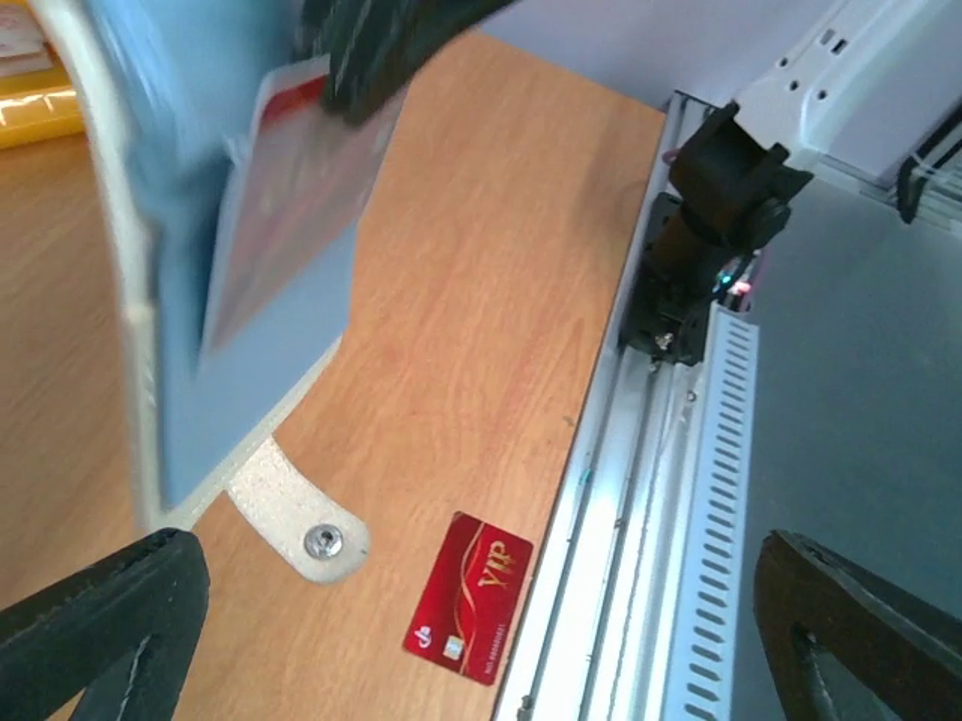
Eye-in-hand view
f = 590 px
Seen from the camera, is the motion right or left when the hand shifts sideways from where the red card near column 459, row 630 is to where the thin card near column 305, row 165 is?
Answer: Left
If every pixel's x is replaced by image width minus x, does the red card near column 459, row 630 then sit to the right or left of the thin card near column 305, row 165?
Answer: Left
